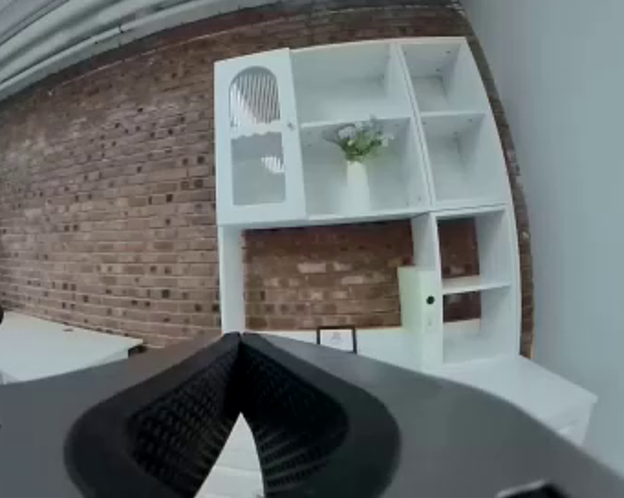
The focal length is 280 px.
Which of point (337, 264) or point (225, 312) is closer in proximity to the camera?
point (225, 312)

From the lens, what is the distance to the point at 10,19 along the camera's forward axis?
0.855 m

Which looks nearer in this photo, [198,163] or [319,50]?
[319,50]

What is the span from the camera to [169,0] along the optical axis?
1090 mm

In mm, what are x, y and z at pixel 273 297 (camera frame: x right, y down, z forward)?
(-169, 223, 1259)

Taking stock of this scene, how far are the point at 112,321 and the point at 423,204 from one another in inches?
63.38

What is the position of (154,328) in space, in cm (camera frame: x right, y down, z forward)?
(-78.5, 44.4, 127.1)

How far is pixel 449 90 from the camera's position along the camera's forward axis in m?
1.127

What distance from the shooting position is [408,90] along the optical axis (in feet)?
3.031

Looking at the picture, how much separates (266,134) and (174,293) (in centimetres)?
90.6

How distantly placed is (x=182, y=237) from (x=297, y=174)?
72.7cm

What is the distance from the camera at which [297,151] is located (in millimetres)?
909

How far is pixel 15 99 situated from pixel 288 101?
2.728 metres

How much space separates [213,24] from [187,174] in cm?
101.8

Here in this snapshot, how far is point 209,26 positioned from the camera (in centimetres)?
127.9

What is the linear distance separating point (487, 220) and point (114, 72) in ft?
7.491

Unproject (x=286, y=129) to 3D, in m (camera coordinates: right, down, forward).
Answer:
(-0.078, -0.419, 0.909)

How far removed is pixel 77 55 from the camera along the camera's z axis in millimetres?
1275

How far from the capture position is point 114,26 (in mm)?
1113

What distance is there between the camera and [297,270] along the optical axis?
4.123 feet

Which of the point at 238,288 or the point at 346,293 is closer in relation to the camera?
the point at 238,288
